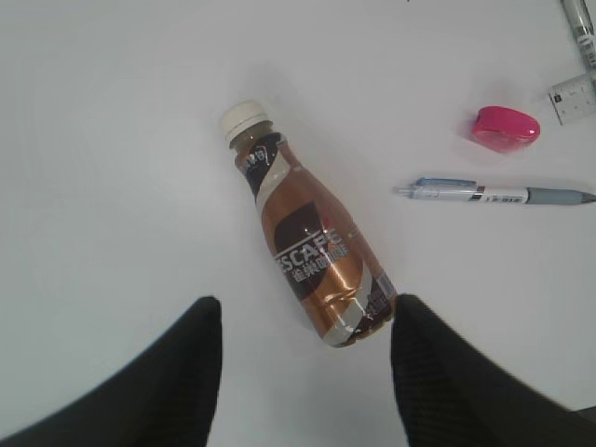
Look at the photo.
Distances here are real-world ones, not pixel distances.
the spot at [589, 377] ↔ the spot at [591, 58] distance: 233 mm
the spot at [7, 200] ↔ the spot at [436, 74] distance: 318 mm
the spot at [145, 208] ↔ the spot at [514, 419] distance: 296 mm
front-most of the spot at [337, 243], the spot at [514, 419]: The spot at [514, 419]
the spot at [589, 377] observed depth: 334 mm
